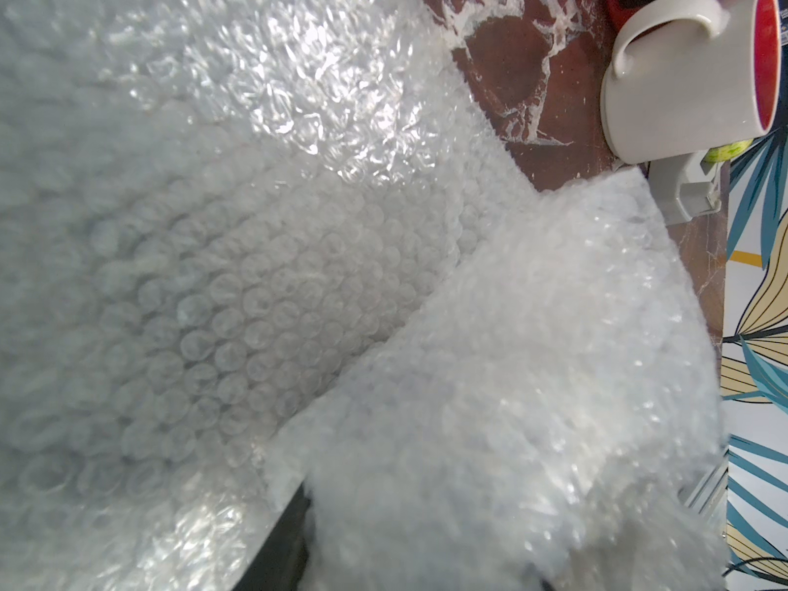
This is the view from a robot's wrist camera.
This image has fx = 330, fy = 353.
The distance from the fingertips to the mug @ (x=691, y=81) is 11.0 inches.
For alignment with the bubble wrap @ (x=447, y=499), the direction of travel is right.
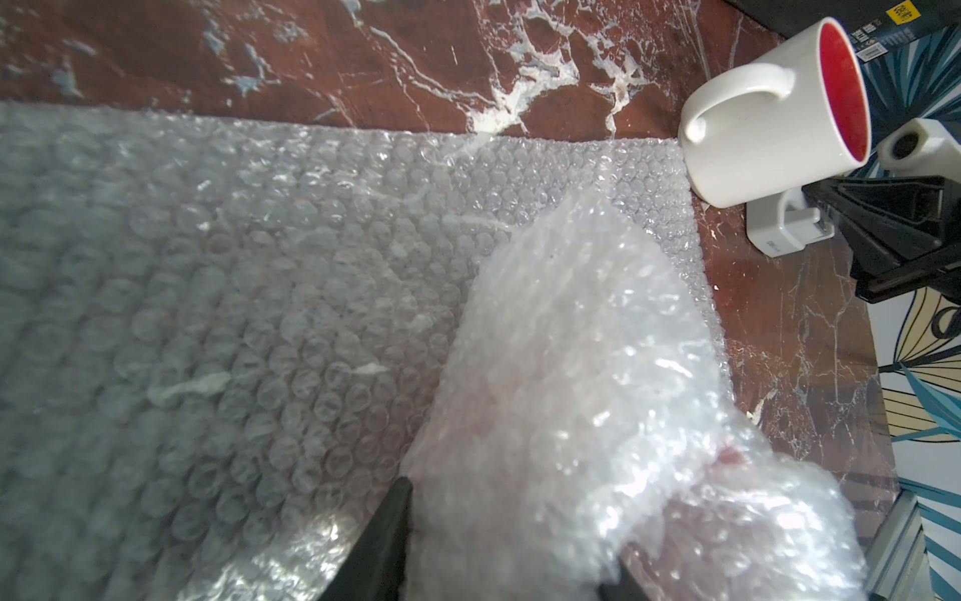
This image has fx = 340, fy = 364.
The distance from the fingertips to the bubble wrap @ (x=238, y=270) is 4.0 inches.
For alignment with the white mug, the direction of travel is right.
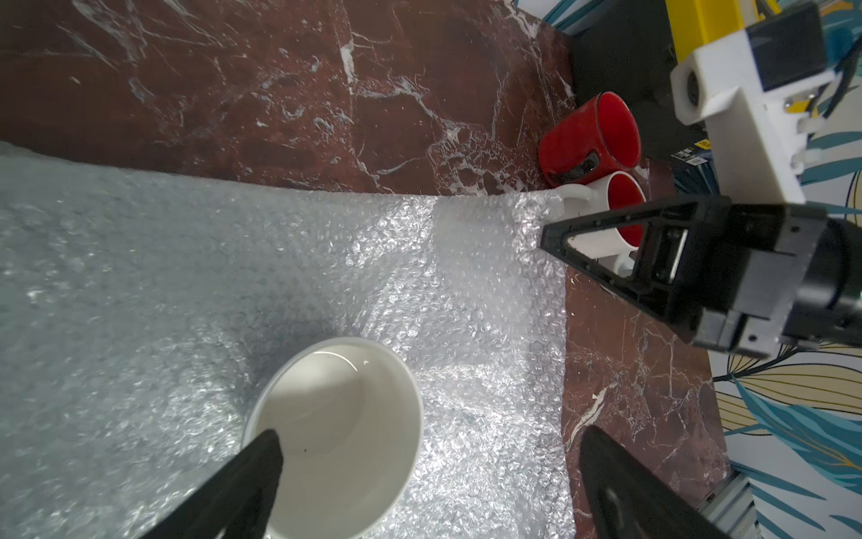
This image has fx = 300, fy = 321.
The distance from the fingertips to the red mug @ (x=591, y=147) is 13.4 inches.
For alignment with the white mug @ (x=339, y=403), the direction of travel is left.
